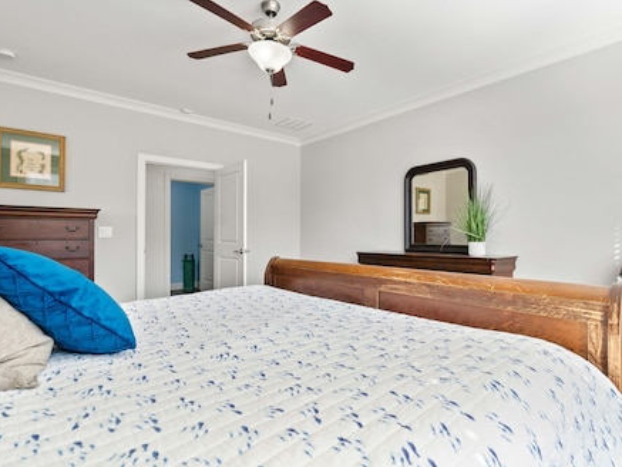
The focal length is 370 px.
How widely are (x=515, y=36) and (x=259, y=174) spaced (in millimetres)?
3459

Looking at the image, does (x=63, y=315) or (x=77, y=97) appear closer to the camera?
(x=63, y=315)

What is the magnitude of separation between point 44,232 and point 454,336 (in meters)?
3.39

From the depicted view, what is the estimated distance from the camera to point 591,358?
116 cm

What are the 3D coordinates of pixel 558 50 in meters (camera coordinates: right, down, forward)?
(1.96, -1.44, 2.73)

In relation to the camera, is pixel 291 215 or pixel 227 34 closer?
pixel 227 34

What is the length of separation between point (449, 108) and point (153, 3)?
2.64 metres

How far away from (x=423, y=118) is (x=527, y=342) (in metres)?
3.17

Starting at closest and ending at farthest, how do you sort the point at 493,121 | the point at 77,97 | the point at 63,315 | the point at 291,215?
the point at 63,315
the point at 493,121
the point at 77,97
the point at 291,215

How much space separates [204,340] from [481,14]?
8.52 feet

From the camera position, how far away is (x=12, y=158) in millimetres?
3671

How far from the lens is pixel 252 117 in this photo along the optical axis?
459cm

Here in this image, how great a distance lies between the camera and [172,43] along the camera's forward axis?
292 cm

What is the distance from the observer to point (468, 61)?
9.87ft

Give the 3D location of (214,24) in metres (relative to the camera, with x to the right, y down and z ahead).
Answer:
(-0.64, -1.43, 2.63)

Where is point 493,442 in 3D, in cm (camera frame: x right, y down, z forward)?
(37, 42, 70)

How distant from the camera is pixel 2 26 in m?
2.83

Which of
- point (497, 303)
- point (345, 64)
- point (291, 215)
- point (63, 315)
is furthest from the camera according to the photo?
point (291, 215)

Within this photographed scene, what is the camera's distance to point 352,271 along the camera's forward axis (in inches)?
82.7

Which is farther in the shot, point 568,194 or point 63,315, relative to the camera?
point 568,194

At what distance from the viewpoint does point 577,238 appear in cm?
266

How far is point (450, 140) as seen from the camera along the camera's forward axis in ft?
11.7

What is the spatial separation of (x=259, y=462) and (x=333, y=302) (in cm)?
134
